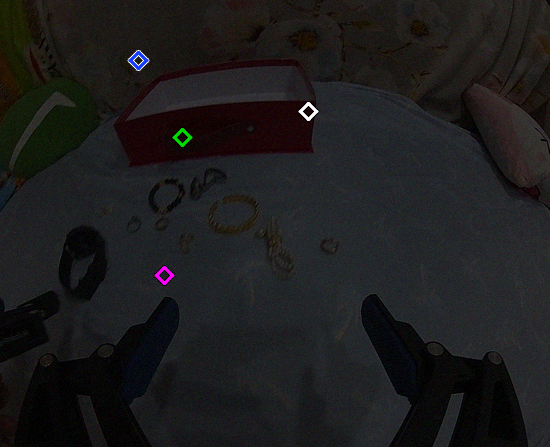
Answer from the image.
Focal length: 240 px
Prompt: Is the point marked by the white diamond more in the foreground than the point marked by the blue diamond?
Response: Yes

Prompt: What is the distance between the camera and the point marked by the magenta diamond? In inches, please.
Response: About 8.5 inches

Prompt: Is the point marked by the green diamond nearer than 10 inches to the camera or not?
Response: No

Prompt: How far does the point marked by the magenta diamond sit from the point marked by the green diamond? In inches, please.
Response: About 8.9 inches

